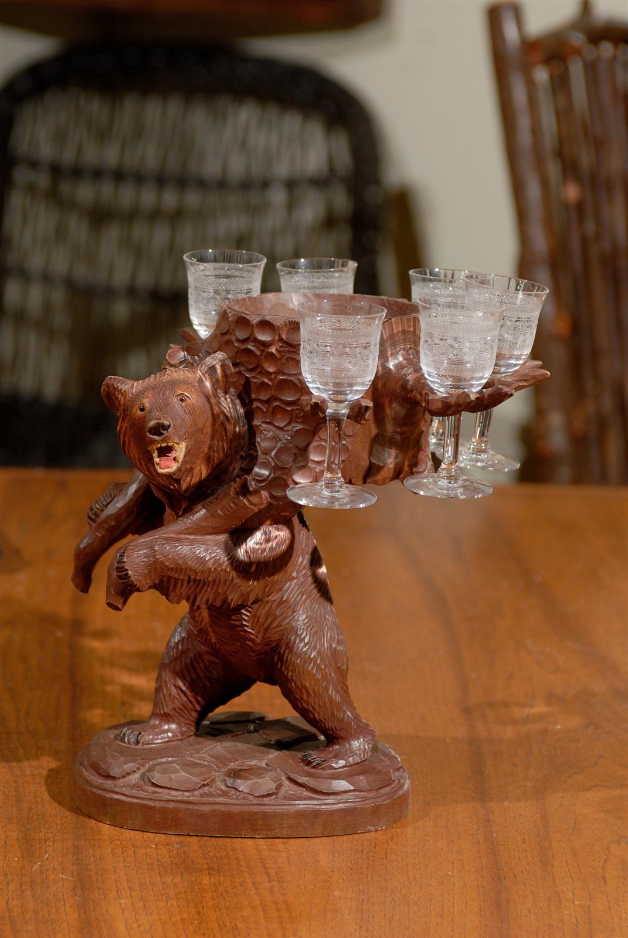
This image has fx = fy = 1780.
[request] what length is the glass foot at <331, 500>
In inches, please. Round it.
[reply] 2
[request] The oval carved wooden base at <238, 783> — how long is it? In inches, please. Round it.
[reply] 7
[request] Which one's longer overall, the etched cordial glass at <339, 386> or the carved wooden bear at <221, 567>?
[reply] carved wooden bear
